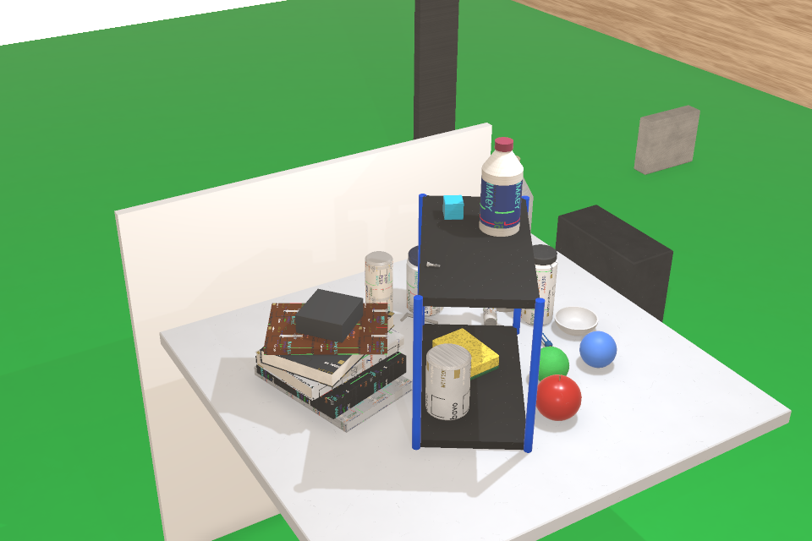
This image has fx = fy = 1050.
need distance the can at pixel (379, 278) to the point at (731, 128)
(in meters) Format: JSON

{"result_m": 3.19}

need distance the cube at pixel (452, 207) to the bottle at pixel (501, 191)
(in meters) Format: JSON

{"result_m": 0.11}

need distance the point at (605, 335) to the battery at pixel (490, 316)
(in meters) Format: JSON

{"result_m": 0.23}

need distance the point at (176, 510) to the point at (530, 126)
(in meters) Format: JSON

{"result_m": 2.81}

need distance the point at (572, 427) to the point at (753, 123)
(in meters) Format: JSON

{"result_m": 3.38}

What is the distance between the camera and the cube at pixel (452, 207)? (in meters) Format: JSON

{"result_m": 1.77}

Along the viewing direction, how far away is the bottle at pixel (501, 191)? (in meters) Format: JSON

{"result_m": 1.69}

